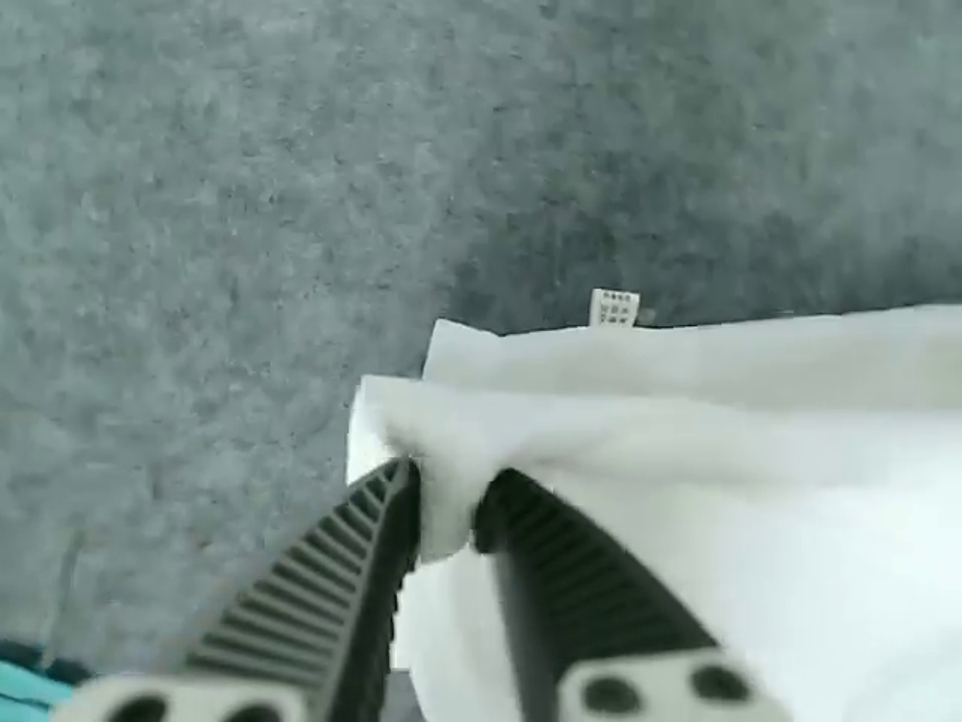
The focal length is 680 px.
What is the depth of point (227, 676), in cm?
7.5
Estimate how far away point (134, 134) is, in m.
0.200
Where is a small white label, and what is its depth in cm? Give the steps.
Position in the image: (612, 307)
Endpoints: (590, 307), (640, 309)
Size in pixels = √((640 - 590)² + (309 - 307)²) = 50 px
Physical size ≈ 1.6 cm
Depth = focal length · physical size / size in pixels = 680 · 1.6 / 50 = 21.8 cm
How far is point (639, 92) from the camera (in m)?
0.212
